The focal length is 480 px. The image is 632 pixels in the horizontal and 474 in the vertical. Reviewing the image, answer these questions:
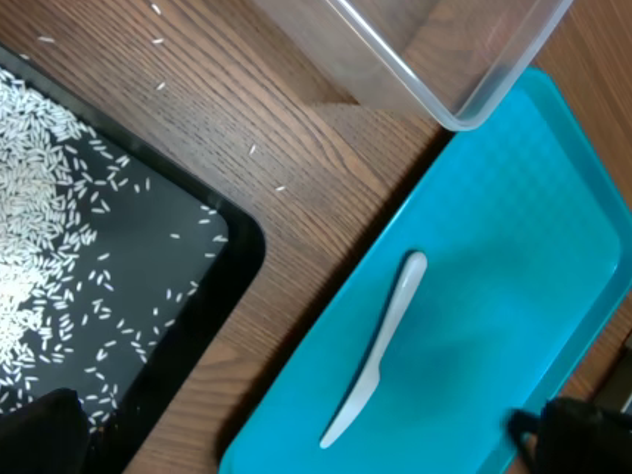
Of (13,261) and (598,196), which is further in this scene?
(598,196)

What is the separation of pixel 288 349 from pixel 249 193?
120 mm

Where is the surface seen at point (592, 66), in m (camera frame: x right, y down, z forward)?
(0.243, -0.149, 0.421)

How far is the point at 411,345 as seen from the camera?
1.316 feet

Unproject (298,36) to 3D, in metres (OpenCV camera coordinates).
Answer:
(-0.011, -0.121, 0.289)

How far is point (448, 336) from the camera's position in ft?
1.374

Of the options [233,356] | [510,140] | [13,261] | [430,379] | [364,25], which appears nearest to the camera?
[364,25]

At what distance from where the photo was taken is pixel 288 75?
0.299 meters

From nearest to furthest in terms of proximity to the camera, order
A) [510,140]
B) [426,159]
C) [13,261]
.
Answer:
[13,261] < [426,159] < [510,140]

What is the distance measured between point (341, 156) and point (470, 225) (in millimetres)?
137

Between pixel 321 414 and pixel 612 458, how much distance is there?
0.325 metres

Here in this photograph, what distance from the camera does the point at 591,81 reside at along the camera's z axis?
1.394 feet

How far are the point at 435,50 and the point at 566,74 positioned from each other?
0.469 feet

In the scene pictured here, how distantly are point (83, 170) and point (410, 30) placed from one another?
230mm

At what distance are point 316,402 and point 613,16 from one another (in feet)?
1.363

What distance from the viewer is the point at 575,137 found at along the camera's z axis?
1.349ft

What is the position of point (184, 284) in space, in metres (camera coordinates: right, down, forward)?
(-0.082, 0.030, 0.300)

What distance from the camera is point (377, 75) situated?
24.8cm

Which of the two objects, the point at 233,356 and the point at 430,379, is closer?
the point at 233,356

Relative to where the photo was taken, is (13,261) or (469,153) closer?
(13,261)

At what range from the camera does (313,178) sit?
1.064 feet

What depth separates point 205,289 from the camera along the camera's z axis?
30.2 cm

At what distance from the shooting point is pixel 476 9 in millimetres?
351
